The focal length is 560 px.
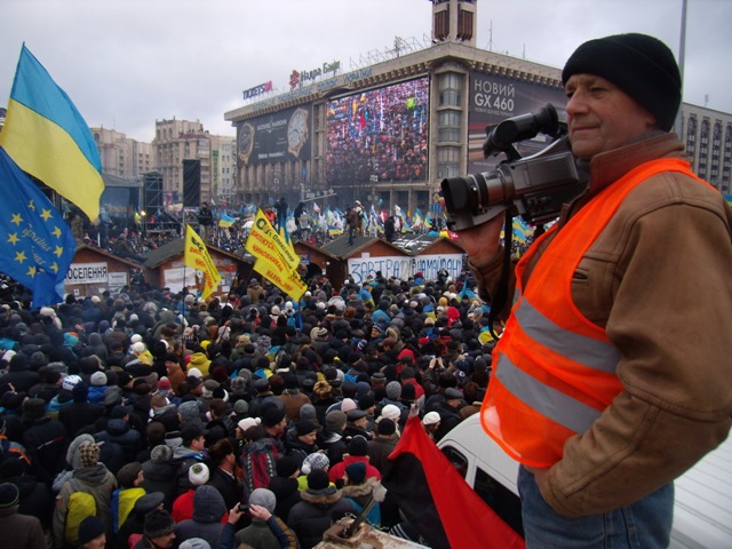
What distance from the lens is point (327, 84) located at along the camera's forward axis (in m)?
75.9

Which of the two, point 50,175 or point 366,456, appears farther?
point 50,175

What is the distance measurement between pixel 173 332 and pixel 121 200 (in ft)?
91.9

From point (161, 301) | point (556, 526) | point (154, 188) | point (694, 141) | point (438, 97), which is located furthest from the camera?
point (694, 141)

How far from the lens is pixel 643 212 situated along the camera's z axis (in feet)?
3.92

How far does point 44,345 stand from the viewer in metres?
7.87

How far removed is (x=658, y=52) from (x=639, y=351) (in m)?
0.75

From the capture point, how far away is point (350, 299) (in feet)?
42.6

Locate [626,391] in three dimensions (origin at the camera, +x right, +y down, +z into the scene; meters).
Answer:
(0.54, 0.24, 1.17)

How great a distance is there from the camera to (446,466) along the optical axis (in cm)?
286

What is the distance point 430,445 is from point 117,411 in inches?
155

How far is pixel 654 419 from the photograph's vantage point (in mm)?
1115

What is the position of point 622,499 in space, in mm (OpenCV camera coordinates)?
(552, 483, 1206)

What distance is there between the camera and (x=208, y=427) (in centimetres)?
579

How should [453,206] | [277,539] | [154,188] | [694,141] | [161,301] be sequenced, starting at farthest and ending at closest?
[694,141], [154,188], [161,301], [277,539], [453,206]

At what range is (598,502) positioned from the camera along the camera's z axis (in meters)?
1.21

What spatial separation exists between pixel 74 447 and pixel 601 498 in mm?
4839

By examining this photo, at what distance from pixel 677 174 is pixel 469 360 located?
22.2 feet

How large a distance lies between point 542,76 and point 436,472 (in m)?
70.6

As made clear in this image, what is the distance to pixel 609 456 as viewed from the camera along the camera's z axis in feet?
3.84

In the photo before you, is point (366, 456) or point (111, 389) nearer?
point (366, 456)

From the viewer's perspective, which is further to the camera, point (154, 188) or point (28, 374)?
point (154, 188)

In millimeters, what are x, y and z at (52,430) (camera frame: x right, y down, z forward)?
(-3016, 1500, 5387)
